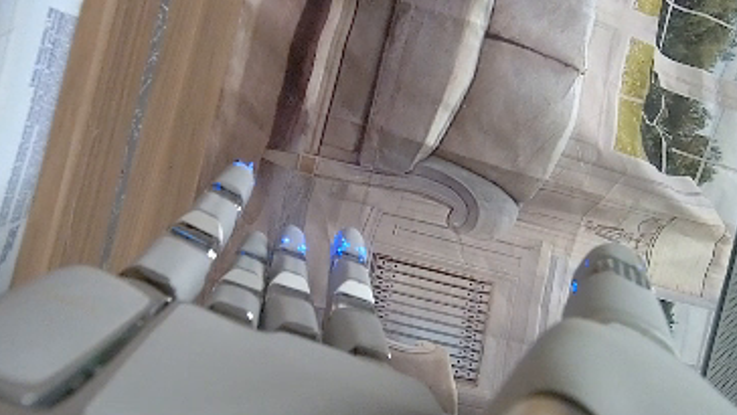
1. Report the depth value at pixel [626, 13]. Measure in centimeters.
It's about 66.2 cm away.
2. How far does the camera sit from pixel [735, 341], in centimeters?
Somewhere near 132.8 cm.
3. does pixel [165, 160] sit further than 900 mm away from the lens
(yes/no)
No
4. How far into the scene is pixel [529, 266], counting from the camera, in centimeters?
Around 69.6 cm.
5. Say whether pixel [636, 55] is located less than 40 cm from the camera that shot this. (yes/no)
No
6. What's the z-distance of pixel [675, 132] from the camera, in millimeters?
Pixel [675, 132] sits about 746 mm away.
